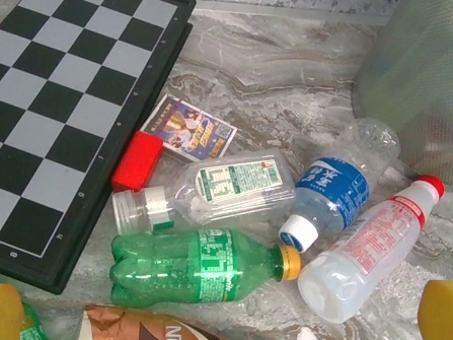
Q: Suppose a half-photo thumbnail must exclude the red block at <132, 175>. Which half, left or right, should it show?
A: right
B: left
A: A
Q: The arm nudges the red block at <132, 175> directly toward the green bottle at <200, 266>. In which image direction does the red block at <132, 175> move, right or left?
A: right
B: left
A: A
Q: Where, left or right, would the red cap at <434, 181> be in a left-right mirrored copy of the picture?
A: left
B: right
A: A
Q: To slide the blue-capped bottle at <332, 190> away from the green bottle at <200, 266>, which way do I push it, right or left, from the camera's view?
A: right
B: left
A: A
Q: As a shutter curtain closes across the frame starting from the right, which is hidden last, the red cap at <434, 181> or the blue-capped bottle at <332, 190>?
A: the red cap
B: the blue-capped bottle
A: B
